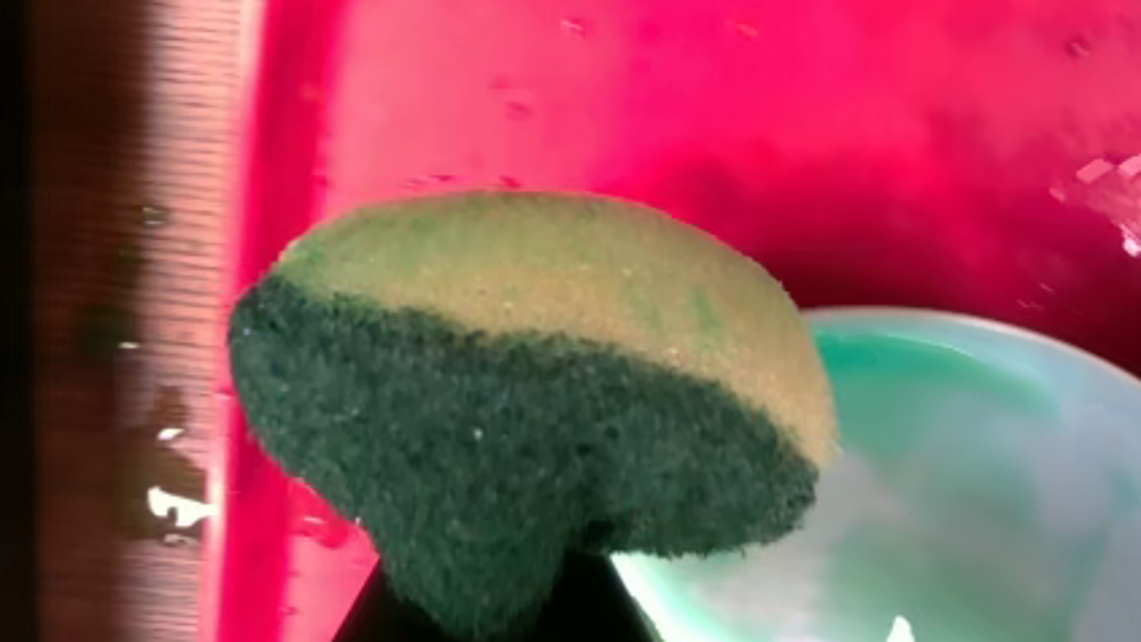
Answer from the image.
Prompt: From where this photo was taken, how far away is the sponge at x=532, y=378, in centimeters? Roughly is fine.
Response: 7 centimeters

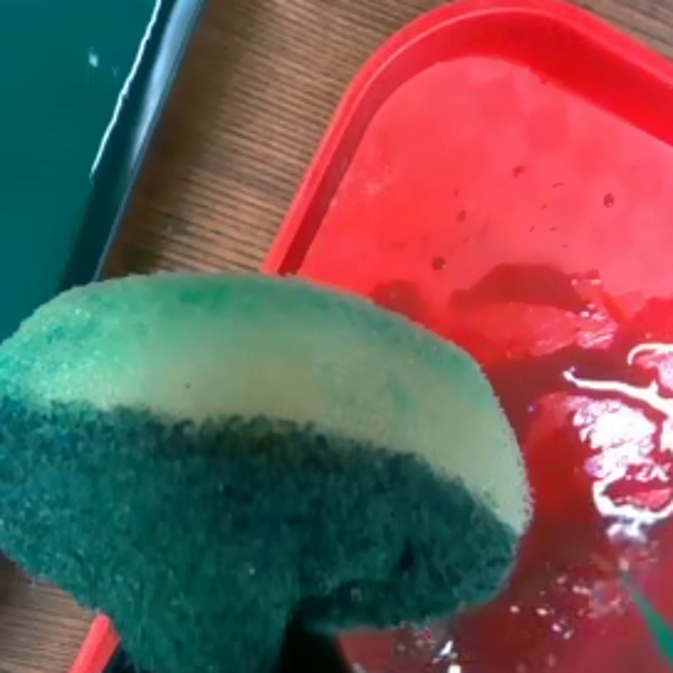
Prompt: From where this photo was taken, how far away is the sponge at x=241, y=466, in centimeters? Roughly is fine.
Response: 8 centimeters

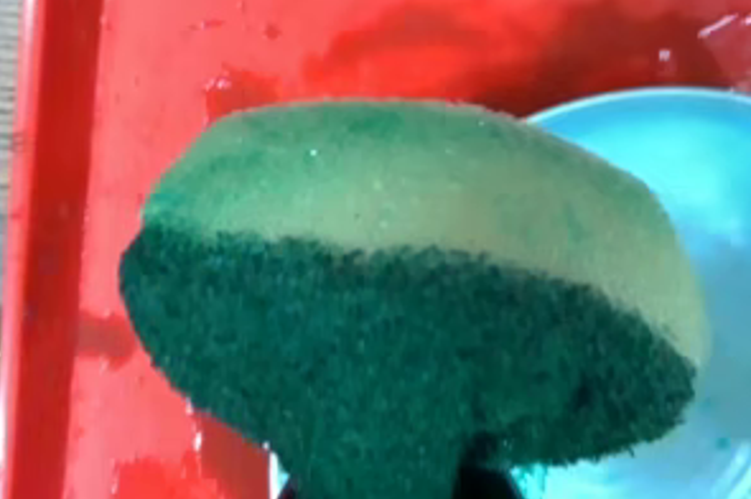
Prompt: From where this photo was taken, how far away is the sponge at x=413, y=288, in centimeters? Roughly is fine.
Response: 7 centimeters

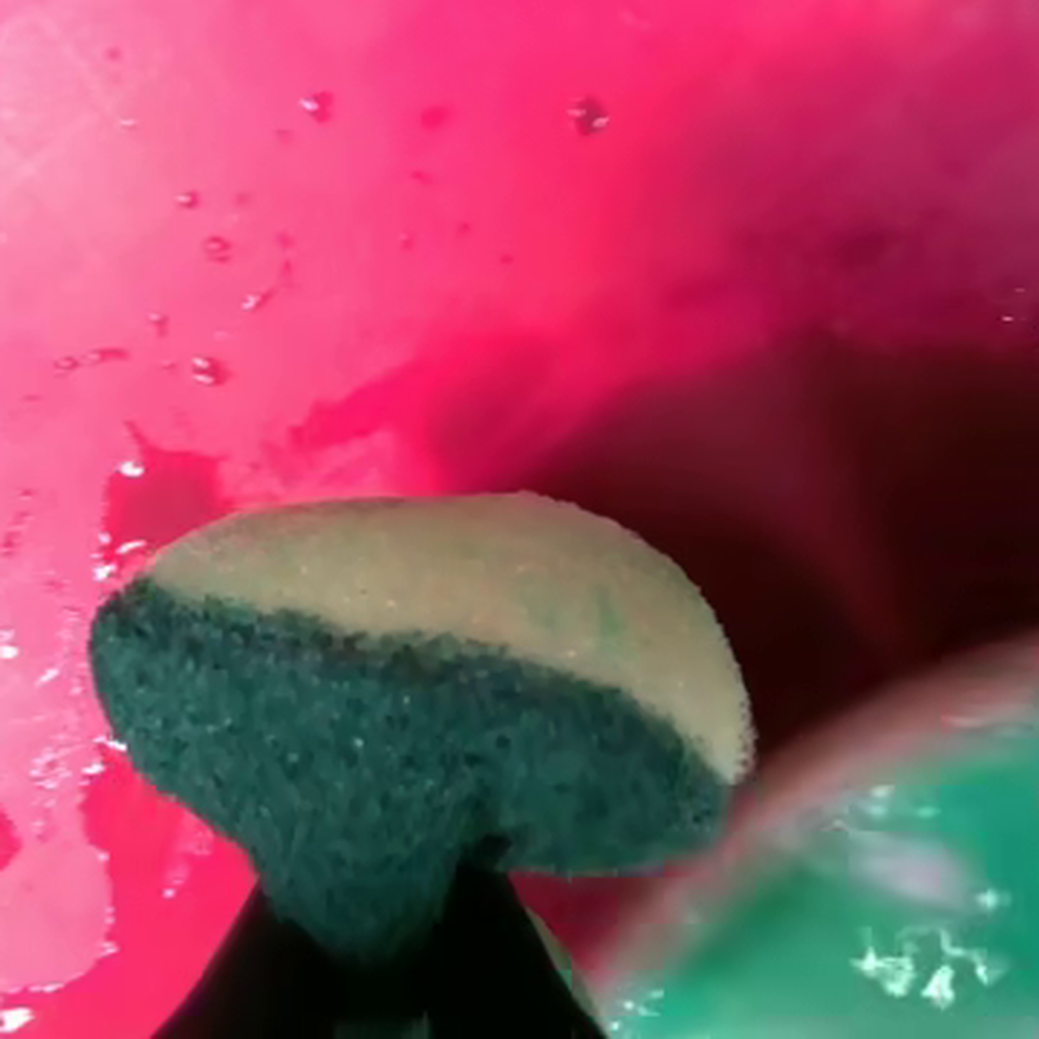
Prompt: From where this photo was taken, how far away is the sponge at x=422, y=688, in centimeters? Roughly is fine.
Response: 7 centimeters

